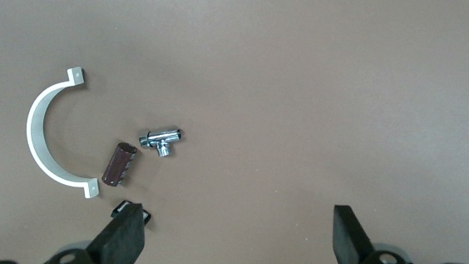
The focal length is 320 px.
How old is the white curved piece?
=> Can't tell from the photo.
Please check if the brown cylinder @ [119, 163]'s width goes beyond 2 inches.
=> no
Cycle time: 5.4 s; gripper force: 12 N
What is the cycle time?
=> The cycle time is 5.4 s.
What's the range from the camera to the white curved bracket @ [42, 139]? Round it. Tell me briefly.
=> 20 inches from the camera.
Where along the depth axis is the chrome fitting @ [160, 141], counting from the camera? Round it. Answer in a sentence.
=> That's 19 inches.
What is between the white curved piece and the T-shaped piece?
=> A dark brown cylinder.
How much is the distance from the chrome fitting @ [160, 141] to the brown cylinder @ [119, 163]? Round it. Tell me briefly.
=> Somewhere around 3 inches.
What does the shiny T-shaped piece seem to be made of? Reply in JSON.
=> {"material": "metal"}
